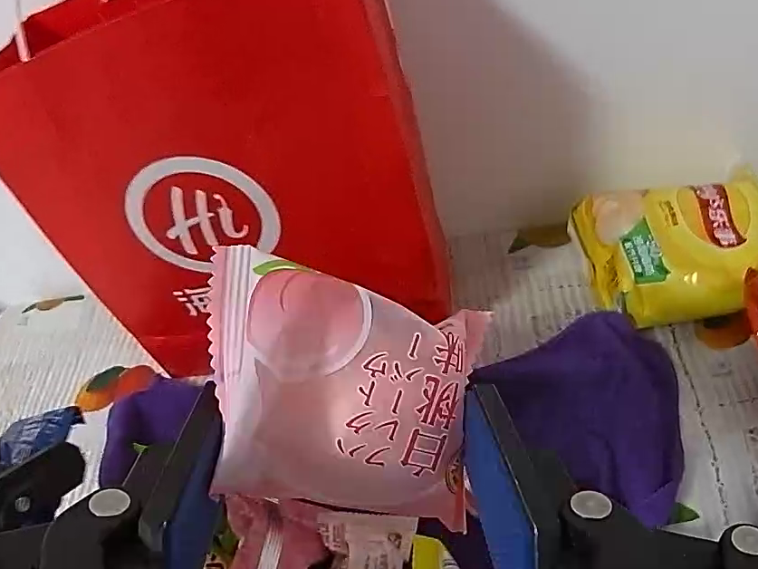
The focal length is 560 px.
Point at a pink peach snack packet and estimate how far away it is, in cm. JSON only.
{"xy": [341, 391], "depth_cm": 10.4}
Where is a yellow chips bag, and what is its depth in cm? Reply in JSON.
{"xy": [668, 256], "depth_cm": 31.9}
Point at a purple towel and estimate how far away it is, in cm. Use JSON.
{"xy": [593, 396], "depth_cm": 29.3}
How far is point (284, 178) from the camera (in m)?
0.269
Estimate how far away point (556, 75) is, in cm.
34.8
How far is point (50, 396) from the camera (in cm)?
43.7
